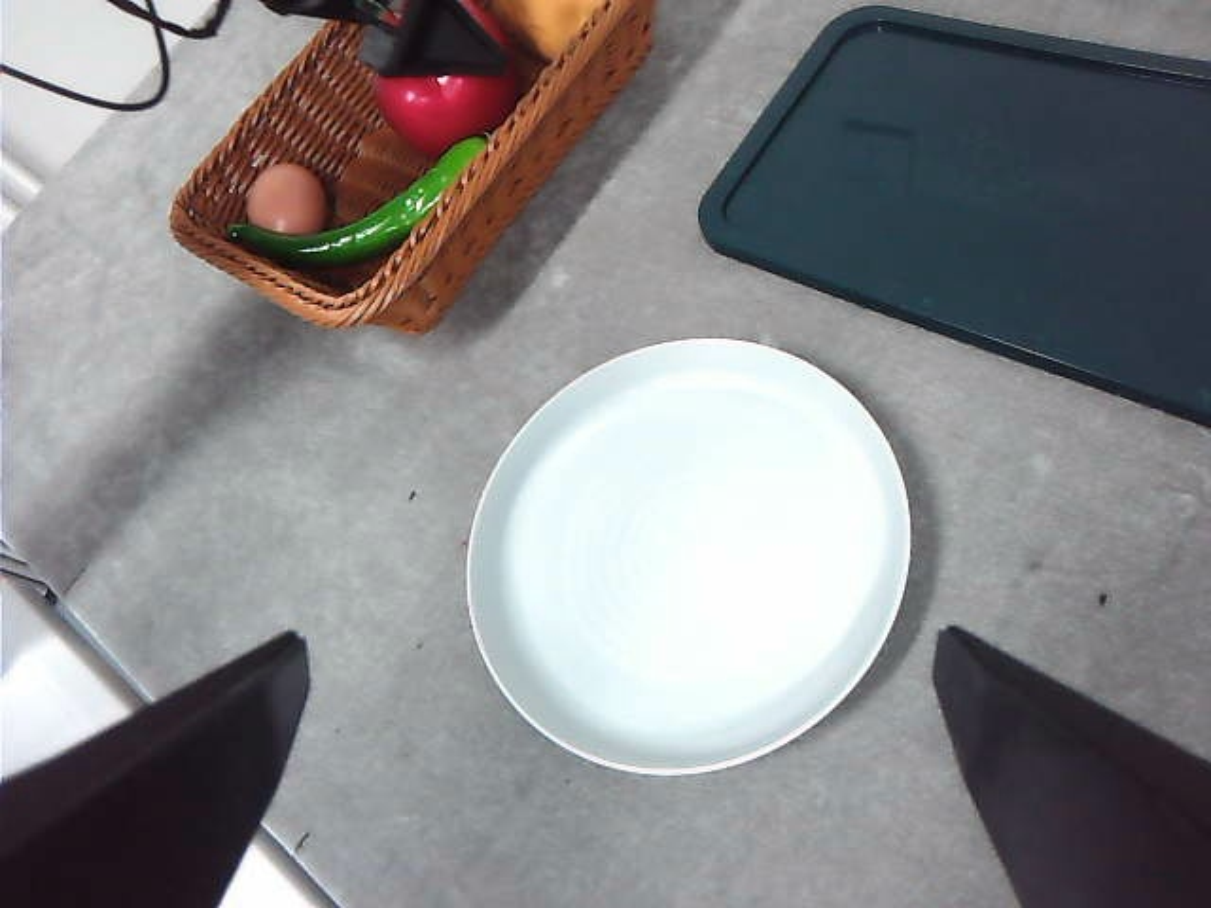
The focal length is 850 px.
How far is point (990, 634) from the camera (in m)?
0.308
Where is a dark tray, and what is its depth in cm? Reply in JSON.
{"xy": [998, 188], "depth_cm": 38.3}
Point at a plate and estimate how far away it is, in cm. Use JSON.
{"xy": [687, 558], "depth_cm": 35.8}
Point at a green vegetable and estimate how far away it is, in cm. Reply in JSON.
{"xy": [385, 227], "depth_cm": 46.5}
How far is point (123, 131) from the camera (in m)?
0.693
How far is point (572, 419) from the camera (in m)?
0.401
